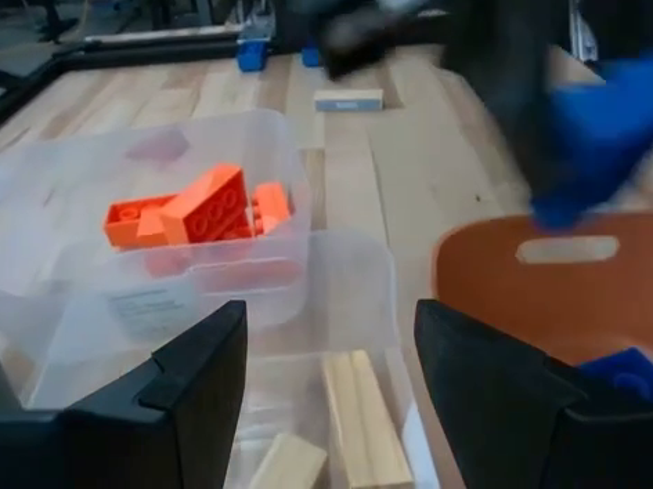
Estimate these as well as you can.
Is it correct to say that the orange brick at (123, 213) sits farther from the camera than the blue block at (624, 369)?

Yes

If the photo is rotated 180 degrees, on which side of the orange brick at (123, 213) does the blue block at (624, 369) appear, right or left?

Left

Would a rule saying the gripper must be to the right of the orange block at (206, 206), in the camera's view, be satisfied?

Yes

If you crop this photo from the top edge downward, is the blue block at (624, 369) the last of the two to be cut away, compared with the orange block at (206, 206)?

Yes

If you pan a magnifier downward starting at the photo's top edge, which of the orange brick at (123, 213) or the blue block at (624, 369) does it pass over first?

The orange brick

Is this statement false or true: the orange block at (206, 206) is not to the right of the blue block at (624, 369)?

True

